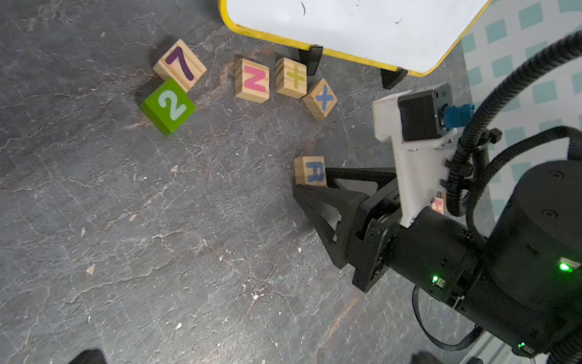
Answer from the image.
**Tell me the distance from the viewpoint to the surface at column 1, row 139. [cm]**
~17.8 centimetres

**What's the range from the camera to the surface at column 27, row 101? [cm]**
~18.9 centimetres

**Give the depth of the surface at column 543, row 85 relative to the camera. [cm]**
~59.4 centimetres

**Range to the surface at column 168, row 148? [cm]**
~24.7 centimetres

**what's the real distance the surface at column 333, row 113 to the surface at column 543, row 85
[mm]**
~436 millimetres

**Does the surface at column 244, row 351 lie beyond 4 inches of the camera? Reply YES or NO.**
YES

